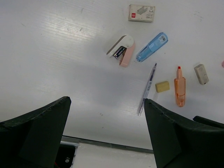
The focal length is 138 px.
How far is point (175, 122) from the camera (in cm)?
8.0
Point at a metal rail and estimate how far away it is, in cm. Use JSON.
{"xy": [105, 145], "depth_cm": 39.1}
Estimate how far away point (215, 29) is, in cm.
33.5
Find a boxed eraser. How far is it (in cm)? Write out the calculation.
Position in the image: (141, 13)
Edge pixels: (129, 12), (154, 14)
Size in pixels = √((154 − 129)² + (14 − 12)²) = 25 px
True size ≈ 5.4 cm
Distance = focal length × true size ÷ size in pixels = 138 × 5.4 ÷ 25 = 29.8 cm
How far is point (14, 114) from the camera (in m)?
0.334
